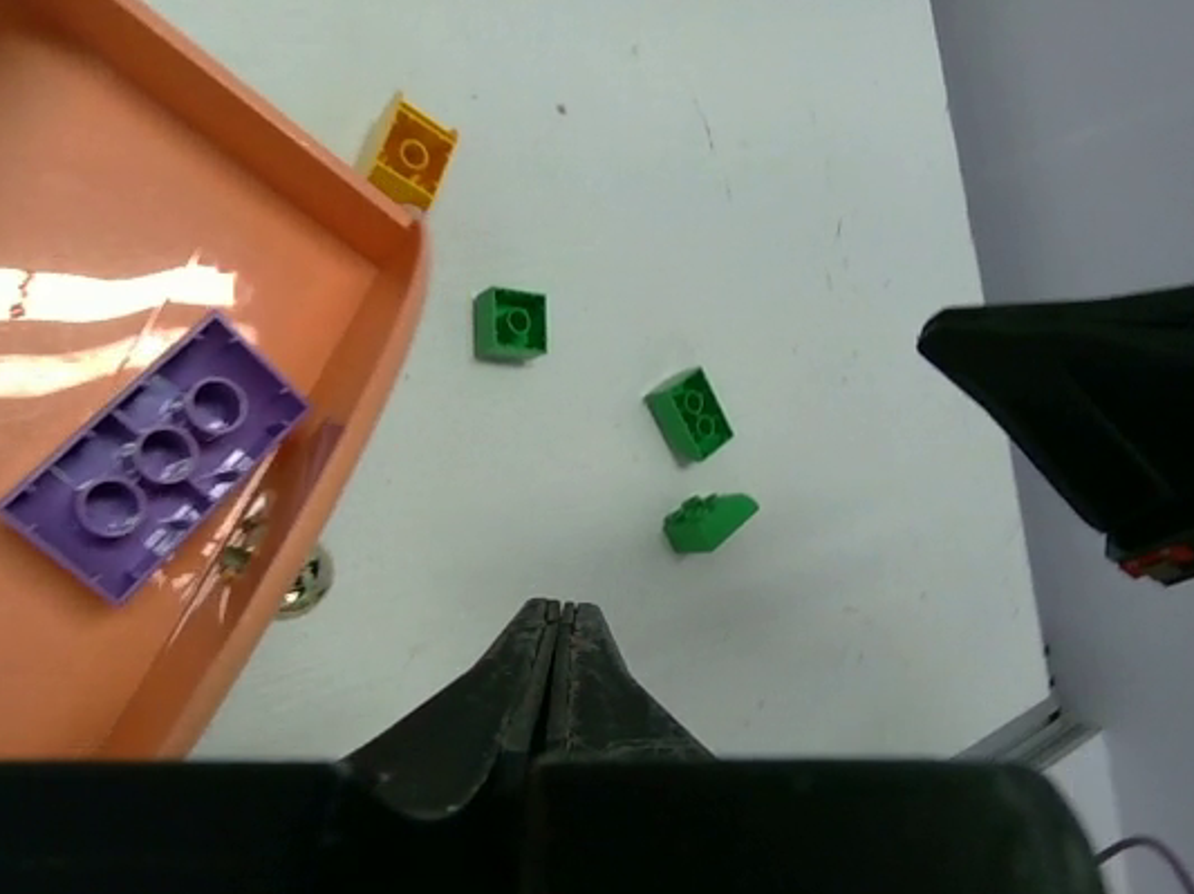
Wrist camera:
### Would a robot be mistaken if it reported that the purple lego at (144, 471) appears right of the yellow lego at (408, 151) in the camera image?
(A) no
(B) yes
B

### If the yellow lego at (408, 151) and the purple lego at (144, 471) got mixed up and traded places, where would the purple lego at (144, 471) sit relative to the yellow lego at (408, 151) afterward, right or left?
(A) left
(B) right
B

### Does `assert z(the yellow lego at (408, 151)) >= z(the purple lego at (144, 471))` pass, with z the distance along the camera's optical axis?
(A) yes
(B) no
A

